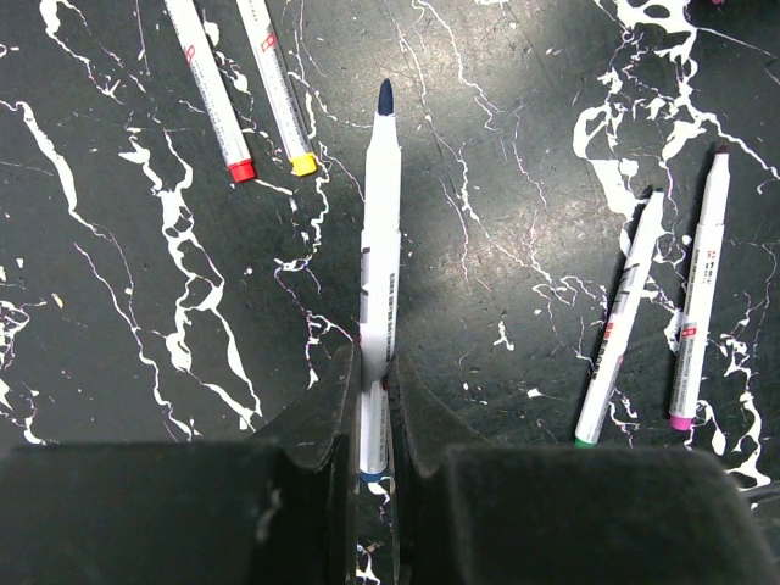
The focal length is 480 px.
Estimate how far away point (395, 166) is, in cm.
11.0
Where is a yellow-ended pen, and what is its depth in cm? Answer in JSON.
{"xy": [278, 93], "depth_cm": 19.3}
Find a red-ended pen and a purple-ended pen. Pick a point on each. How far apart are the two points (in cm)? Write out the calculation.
Red-ended pen: at (212, 93), depth ≈ 19.4 cm
Purple-ended pen: at (696, 293), depth ≈ 20.9 cm
Offset across the image ≈ 22.4 cm
Depth offset = 20.9 − 19.4 = 1.5 cm
Straight-line distance = √(offset across the image² + depth offset²) = √(22.4² + 1.5²) = 22.5 cm
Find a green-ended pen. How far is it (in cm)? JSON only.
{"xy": [622, 310], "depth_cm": 21.4}
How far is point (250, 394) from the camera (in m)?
0.243
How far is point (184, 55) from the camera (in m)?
0.197
